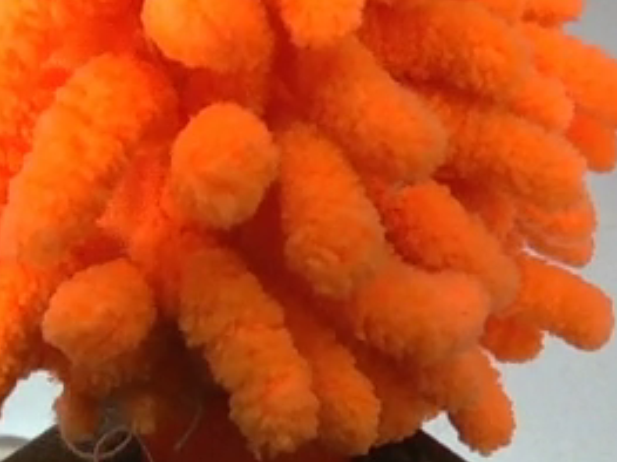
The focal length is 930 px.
the depth at pixel 109,420 (cm)? Answer in a sentence.

From the look of it, pixel 109,420 is 9.8 cm from the camera.

please estimate depth for pixel 500,97
(in cm) Answer in a sentence.

The scene depth at pixel 500,97 is 9.8 cm.

I'd like the distance from the camera to pixel 10,249. (in cm) Answer in a sentence.

The camera sees pixel 10,249 at a depth of 8.4 cm.

Tell me the distance between the camera and pixel 360,390. (in cm) Answer in a sentence.

Seen from the camera, pixel 360,390 lies at a depth of 9.7 cm.

depth of pixel 587,127
(in cm) Answer in a sentence.

Pixel 587,127 lies at roughly 11.4 cm from the camera.

